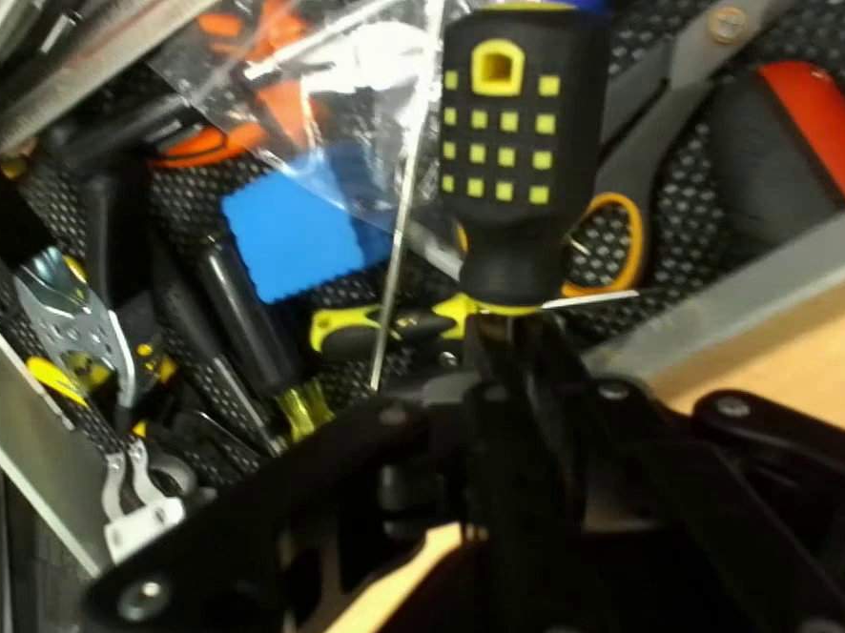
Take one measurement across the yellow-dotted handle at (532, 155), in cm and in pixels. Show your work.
Actual span: about 3.1 cm
Endpoints: (440, 148), (597, 160)
Span in pixels = sqrt((597 - 440)^2 + (160 - 148)^2) = 157 px
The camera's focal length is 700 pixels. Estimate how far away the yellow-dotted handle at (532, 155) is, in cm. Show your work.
Depth = focal length * actual span / span in pixels = 700 * 3.1 / 157 = 13.8 cm
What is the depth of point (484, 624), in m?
0.074
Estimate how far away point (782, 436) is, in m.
0.113
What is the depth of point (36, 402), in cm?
42.4
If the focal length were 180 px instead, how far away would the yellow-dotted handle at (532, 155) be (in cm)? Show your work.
Depth = focal length * actual span / span in pixels = 180 * 3.1 / 157 = 3.6 cm
